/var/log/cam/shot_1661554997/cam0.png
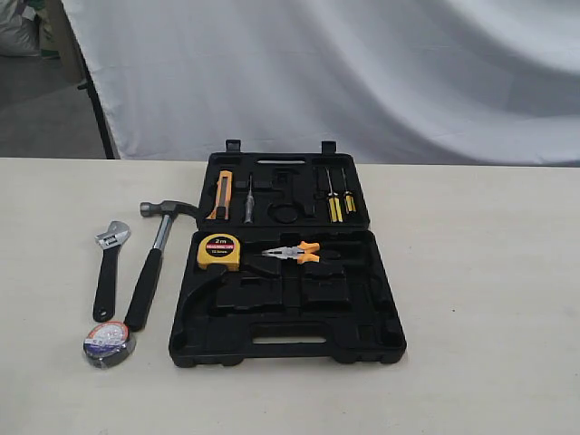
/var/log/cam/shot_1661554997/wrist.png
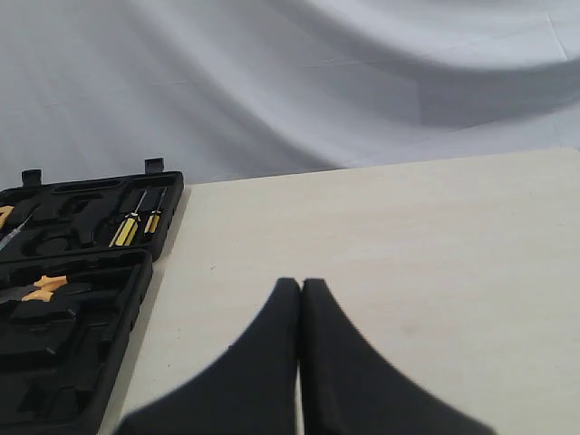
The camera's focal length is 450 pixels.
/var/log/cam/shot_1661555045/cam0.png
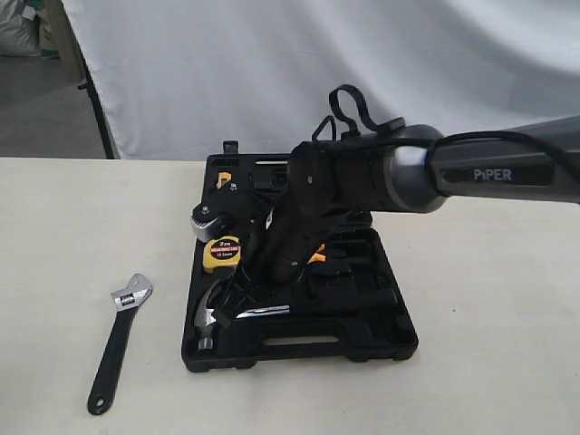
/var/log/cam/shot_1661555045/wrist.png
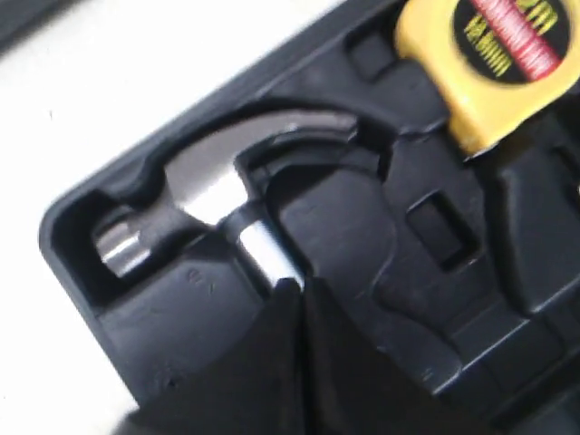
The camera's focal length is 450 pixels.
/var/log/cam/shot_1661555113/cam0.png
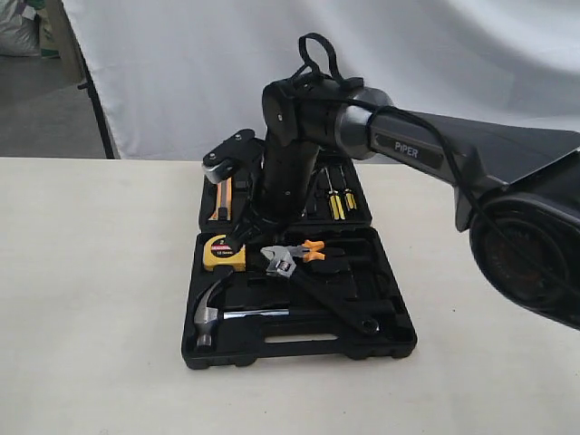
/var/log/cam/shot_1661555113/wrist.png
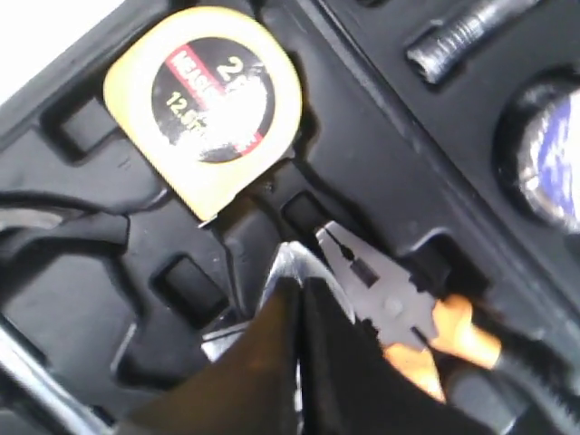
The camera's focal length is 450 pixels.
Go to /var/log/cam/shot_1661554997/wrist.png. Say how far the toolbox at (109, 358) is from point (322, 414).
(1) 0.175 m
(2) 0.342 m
2
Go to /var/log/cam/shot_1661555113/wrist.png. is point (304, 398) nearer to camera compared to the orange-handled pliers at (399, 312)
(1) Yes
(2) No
1
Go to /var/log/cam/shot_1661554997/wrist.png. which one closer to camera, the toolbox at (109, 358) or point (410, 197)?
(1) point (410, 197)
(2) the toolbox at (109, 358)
2
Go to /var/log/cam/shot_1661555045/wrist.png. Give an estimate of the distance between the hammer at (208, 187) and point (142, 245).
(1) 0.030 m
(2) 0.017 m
1
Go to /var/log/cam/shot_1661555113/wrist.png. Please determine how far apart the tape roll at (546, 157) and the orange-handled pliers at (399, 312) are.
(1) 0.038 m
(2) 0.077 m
2
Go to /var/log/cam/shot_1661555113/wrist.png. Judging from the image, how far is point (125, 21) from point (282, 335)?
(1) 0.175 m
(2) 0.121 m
2
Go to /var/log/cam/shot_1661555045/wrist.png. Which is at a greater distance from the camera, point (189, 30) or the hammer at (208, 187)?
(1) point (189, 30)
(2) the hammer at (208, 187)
1
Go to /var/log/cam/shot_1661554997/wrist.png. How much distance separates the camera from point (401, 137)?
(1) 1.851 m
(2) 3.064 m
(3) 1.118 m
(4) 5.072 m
3
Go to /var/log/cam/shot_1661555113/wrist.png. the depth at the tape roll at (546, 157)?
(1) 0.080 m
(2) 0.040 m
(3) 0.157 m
3
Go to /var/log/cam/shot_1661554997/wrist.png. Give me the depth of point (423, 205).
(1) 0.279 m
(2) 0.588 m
2
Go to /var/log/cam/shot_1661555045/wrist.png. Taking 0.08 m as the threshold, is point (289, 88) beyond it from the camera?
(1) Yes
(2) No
1
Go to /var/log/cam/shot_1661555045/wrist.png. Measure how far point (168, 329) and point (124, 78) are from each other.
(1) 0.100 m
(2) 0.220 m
1
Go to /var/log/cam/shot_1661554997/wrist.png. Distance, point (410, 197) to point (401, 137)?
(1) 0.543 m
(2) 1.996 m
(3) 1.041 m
1
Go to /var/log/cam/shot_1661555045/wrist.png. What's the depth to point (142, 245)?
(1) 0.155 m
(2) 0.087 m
1
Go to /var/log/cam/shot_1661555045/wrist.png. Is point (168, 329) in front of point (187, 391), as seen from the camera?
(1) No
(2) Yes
1
